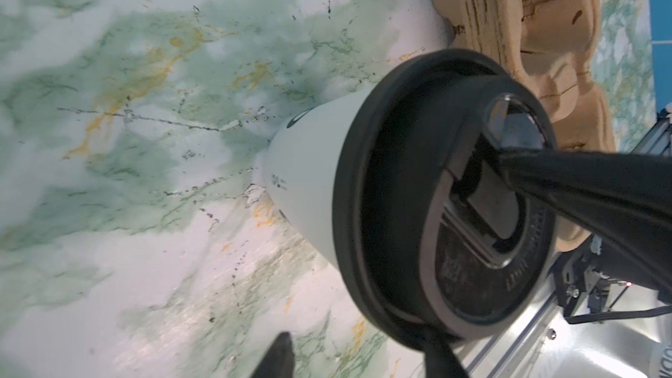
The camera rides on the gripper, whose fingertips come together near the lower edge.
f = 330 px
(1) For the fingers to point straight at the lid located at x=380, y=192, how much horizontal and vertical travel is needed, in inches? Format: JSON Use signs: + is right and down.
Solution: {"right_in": 0.3, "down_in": -1.6}
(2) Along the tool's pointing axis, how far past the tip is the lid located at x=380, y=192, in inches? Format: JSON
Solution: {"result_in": 0.6}
